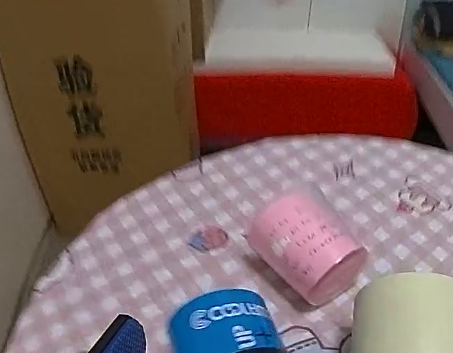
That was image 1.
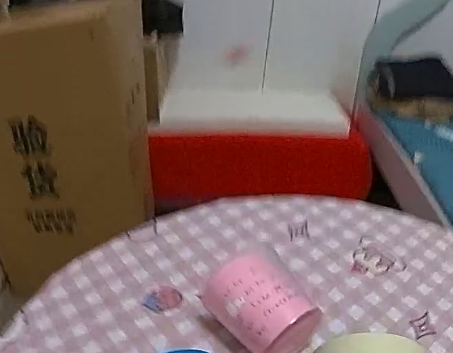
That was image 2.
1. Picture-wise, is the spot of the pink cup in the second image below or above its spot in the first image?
below
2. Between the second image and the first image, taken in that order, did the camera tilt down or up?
down
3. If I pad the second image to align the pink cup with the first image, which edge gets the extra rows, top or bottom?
bottom
